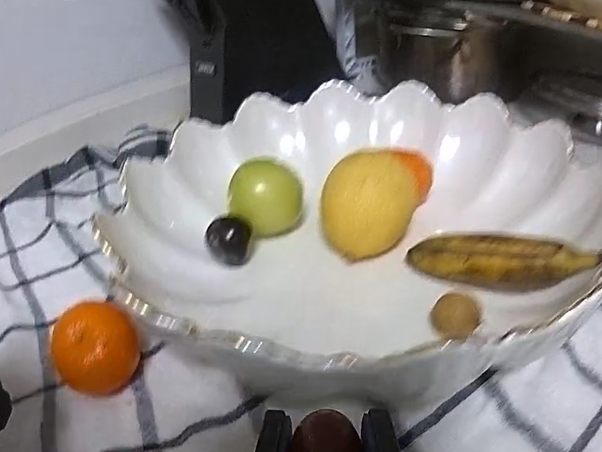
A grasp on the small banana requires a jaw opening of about 3 centimetres.
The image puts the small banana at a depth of 22 centimetres.
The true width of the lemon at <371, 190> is 5 centimetres.
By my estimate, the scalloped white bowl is 24 centimetres from the camera.
